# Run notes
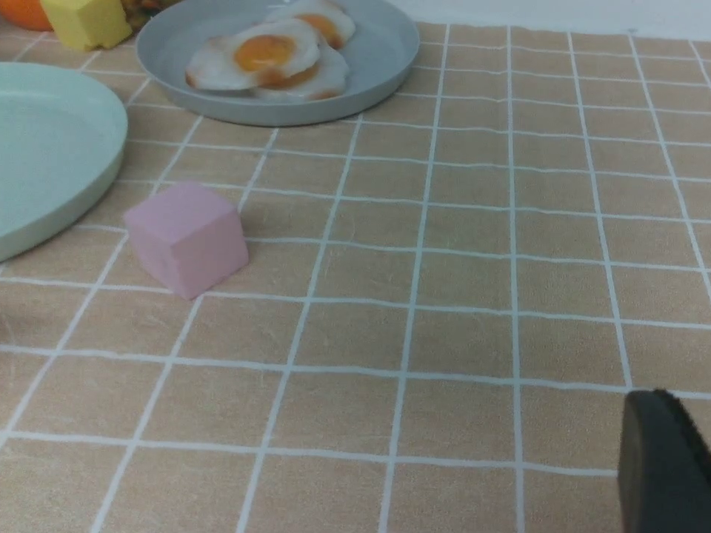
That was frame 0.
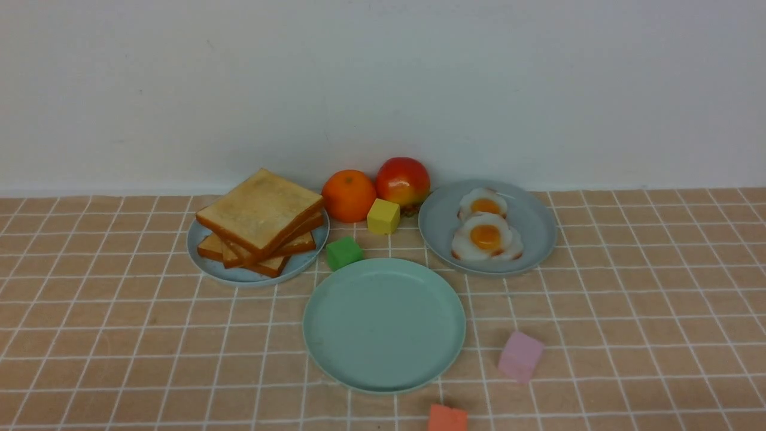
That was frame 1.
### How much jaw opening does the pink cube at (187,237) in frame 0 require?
Approx. 5.2cm

